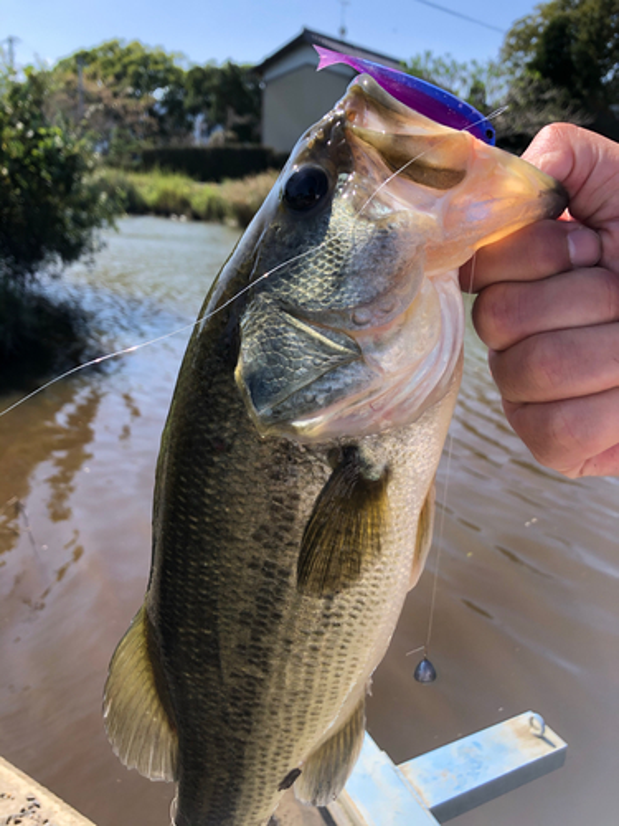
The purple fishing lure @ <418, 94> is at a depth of 293 mm.
